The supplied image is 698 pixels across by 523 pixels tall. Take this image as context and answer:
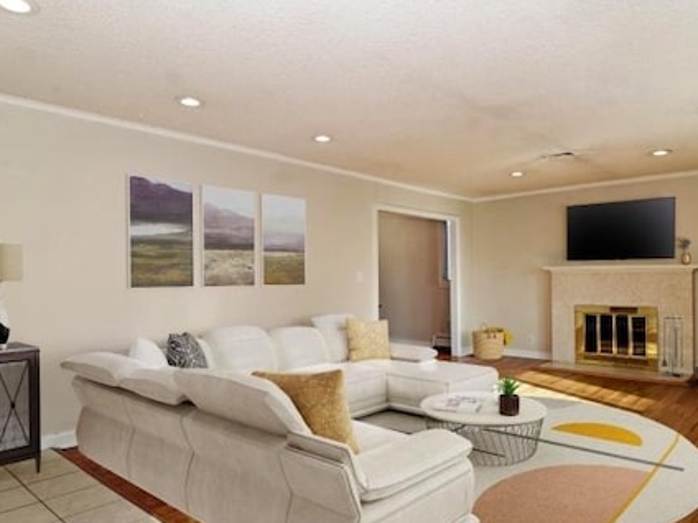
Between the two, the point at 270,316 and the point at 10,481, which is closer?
the point at 10,481

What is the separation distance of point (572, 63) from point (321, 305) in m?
3.84

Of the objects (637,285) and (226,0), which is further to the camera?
(637,285)

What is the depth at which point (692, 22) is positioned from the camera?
260 centimetres

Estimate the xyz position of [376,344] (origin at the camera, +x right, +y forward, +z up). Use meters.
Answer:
(0.30, 5.41, -0.88)

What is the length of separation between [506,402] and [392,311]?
6.01 metres

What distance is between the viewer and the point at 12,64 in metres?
3.44

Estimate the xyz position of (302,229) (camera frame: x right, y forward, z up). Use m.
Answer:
(-0.51, 5.91, 0.35)

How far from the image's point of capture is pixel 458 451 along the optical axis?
7.70 ft

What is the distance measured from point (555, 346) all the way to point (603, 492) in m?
4.73

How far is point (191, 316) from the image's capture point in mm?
4965

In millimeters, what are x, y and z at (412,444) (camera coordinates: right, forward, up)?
(294, 2314, -841)

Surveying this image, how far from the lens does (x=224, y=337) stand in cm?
469

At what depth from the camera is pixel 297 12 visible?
8.64 feet

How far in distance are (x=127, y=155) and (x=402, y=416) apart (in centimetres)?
332

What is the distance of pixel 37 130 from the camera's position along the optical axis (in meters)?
4.17

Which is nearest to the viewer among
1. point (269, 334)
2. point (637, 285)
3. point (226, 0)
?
point (226, 0)

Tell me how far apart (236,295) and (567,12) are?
12.7ft

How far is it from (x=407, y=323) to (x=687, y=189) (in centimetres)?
482

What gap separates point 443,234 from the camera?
8822 mm

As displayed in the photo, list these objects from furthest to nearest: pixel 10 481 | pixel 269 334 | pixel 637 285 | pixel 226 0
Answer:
pixel 637 285 → pixel 269 334 → pixel 10 481 → pixel 226 0

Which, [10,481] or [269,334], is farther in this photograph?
[269,334]

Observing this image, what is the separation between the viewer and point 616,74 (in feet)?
10.8
